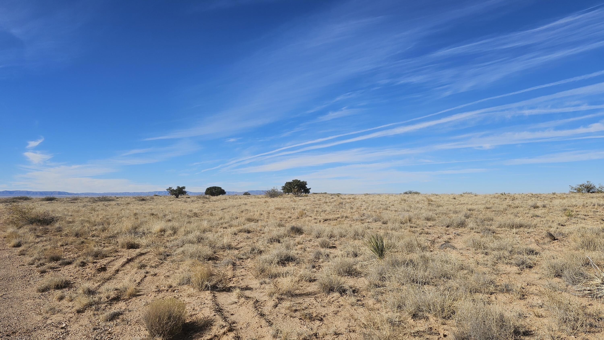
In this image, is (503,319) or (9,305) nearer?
(503,319)

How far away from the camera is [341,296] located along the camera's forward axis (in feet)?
19.2

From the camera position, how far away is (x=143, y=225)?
14.8 m

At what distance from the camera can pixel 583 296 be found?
5.24m

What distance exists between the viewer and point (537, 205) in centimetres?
1803

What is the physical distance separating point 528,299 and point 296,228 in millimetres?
9299

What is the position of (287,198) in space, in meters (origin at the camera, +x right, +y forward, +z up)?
(-2.10, 37.62, -3.95)

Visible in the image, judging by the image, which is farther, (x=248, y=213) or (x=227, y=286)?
(x=248, y=213)

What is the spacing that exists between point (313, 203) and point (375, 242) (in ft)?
59.5

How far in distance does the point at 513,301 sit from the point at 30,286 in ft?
36.2

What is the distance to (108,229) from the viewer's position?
14047mm

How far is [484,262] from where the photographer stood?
759 centimetres

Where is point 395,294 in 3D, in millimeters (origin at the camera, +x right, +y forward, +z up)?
(1881, 5410, -2503)

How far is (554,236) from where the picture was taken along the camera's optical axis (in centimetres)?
999

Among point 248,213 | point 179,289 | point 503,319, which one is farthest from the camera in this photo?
point 248,213

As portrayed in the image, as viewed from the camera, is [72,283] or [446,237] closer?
[72,283]

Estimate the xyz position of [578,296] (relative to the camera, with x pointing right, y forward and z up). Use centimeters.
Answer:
(539, 523, -247)

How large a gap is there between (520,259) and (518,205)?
14.6 m

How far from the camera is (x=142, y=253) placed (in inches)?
389

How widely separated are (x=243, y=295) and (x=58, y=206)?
32.5 meters

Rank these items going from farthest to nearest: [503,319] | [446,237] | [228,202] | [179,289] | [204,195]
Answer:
1. [204,195]
2. [228,202]
3. [446,237]
4. [179,289]
5. [503,319]

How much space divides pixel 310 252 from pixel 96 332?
20.3 ft

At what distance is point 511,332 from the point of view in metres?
4.03
